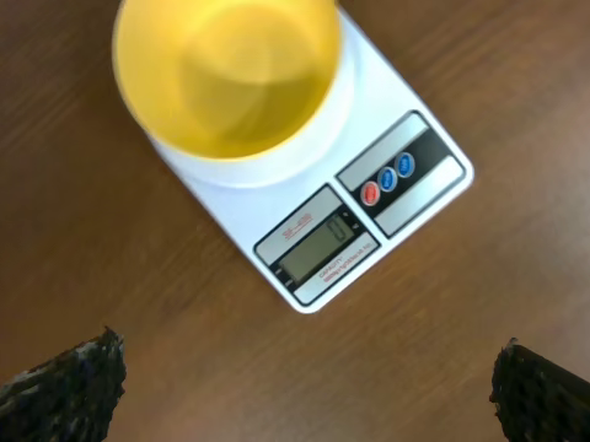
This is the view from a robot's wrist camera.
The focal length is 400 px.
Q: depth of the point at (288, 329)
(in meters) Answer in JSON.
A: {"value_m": 0.291}
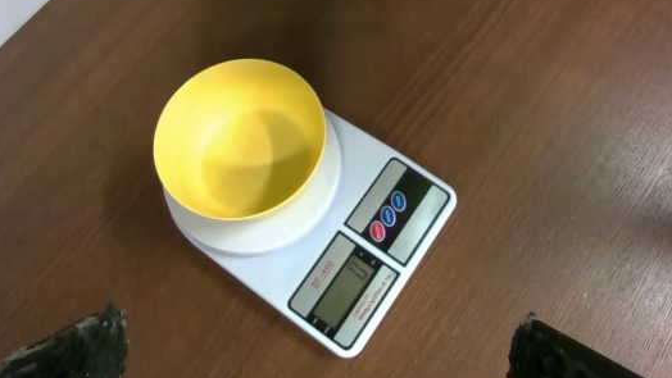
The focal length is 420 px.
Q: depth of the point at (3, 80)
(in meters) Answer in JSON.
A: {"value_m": 0.419}
